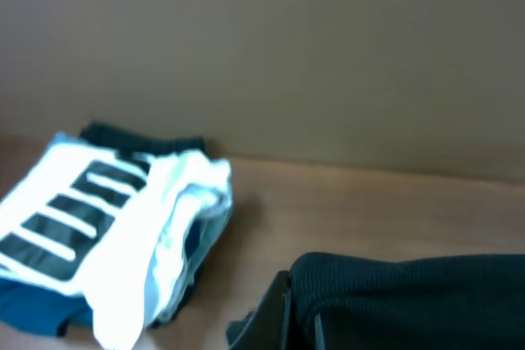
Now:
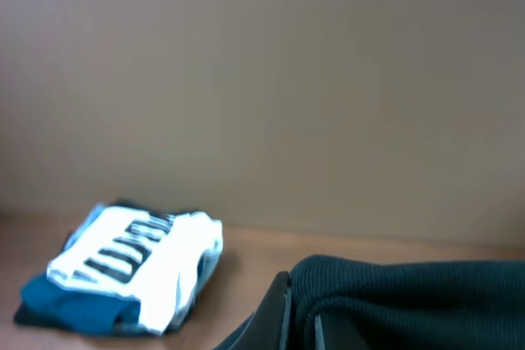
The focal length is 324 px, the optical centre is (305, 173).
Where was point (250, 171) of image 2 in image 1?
[268, 79]
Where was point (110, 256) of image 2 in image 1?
[46, 228]
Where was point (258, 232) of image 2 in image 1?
[288, 166]
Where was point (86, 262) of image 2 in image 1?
[3, 243]
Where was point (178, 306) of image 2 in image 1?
[153, 313]
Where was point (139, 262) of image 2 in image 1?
[92, 236]
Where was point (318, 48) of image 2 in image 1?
out of view
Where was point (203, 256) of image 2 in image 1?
[197, 218]
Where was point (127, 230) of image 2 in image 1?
[78, 183]
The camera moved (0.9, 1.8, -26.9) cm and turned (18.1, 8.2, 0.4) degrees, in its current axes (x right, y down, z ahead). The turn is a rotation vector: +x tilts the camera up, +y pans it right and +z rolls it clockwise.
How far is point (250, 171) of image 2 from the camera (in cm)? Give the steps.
In image 1: (268, 79)
Lens distortion: small
With the camera's turn undone = (268, 79) rotated by (-18.1, -8.2, -0.4) degrees = (222, 183)
Shift in x = 222 - 250 = -28 px
Pixels from centre = 222 - 305 = -83 px
Depth = (focal length * move right - pixels from centre * move ahead) / shift = (324 * 0.9 - (-83) * (-26.9)) / (-28) = (291.6 - 2232.7) / (-28) = -1941.1 / (-28) = 69.3 cm
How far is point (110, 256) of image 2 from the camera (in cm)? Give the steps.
In image 1: (46, 228)
Lens distortion: small
With the camera's turn undone = (46, 228) rotated by (-18.1, -8.2, -0.4) degrees = (-82, 365)
Shift in x = -82 - 110 = -192 px
Pixels from centre = -82 - 305 = -387 px
Depth = (focal length * move right - pixels from centre * move ahead) / shift = (324 * 0.9 - (-387) * (-26.9)) / (-192) = (291.6 - 10410.3) / (-192) = -10118.7 / (-192) = 52.7 cm
